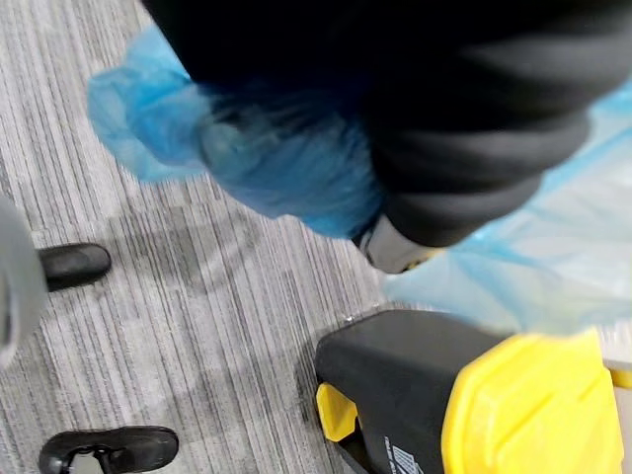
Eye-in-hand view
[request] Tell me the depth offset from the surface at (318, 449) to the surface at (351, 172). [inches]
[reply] roughly -22.3 inches
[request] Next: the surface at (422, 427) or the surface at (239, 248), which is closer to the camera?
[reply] the surface at (422, 427)
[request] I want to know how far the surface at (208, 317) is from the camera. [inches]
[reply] roughly 22.5 inches
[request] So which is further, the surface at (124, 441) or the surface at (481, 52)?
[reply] the surface at (124, 441)
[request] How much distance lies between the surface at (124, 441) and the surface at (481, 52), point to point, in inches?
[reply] roughly 26.7 inches
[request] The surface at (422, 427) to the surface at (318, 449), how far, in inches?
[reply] roughly 15.6 inches
